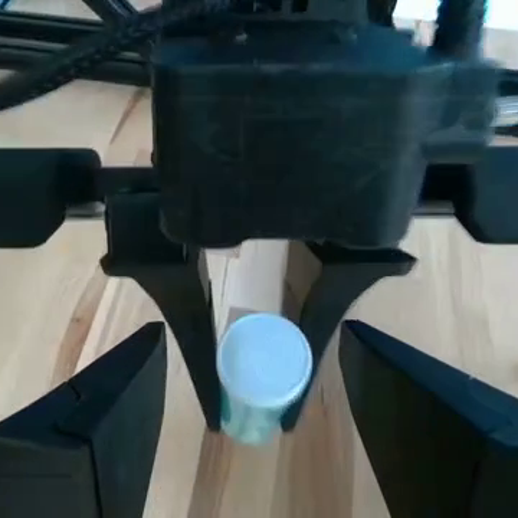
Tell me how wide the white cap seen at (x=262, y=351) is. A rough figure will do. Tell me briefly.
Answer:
Roughly 0.03 meters.
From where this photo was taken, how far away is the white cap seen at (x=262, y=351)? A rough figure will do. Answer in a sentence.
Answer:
It's roughly 0.13 meters from the lens.
